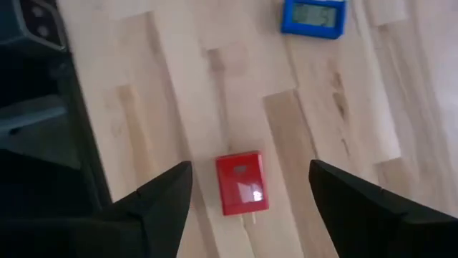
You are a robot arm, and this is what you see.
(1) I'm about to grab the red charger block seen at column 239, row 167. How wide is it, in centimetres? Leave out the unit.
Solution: 4.2
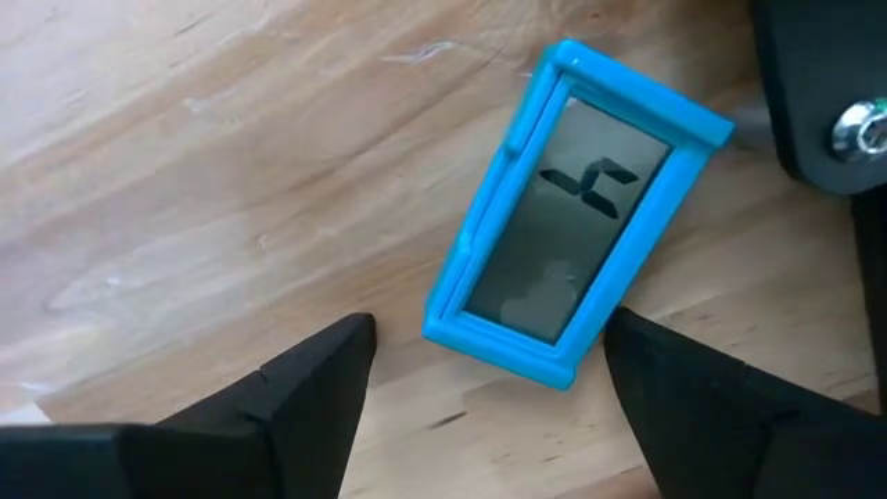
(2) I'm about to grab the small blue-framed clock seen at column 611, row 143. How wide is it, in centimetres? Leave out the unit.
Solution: 3.6
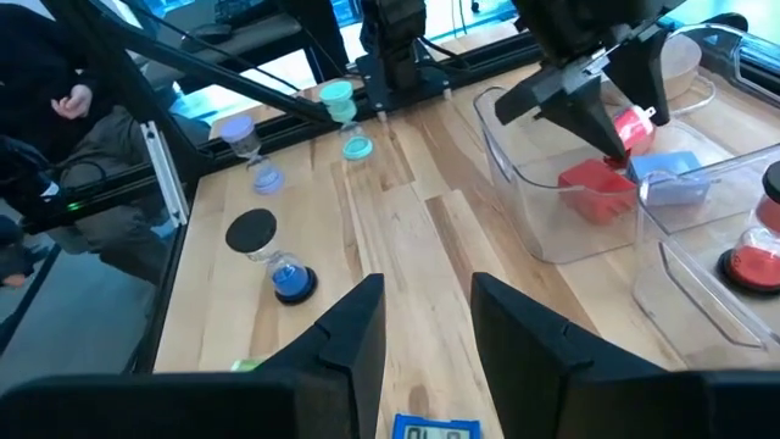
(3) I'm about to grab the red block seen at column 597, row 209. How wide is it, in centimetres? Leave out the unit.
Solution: 6.7
